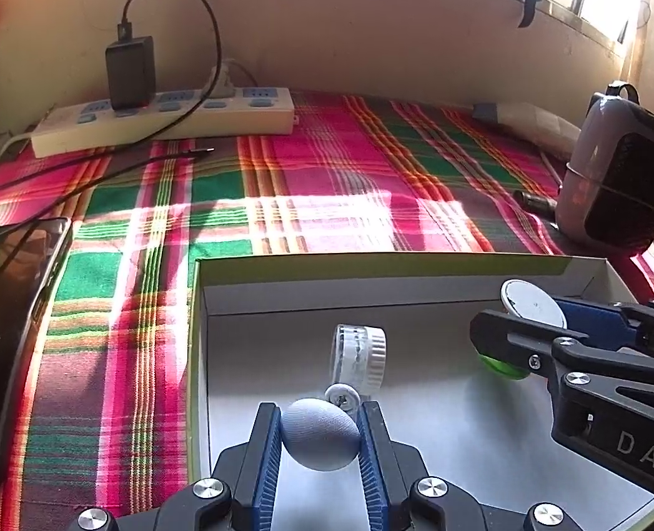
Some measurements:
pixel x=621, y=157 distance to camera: 216 millimeters.
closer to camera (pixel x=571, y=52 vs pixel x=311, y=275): Pixel x=311, y=275.
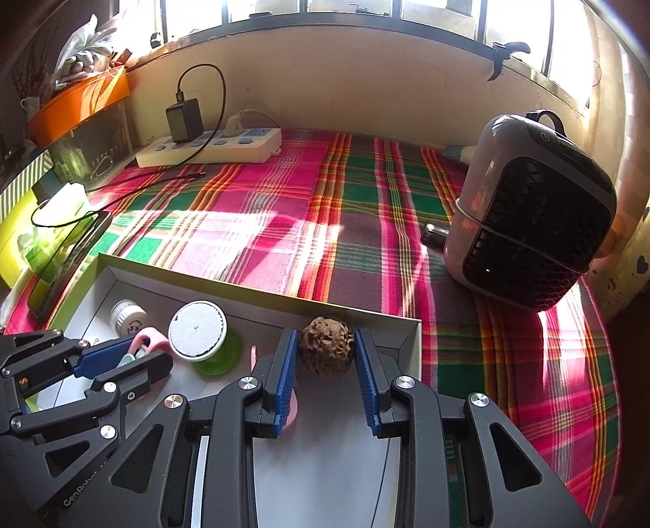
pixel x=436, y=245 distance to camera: 198 millimeters.
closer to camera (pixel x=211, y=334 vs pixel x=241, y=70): Pixel x=211, y=334.
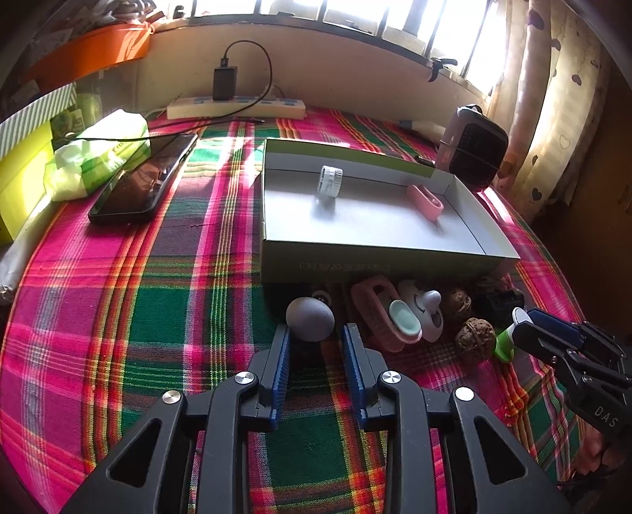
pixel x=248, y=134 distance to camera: 292 millimeters.
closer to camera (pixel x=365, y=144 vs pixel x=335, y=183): Pixel x=335, y=183.
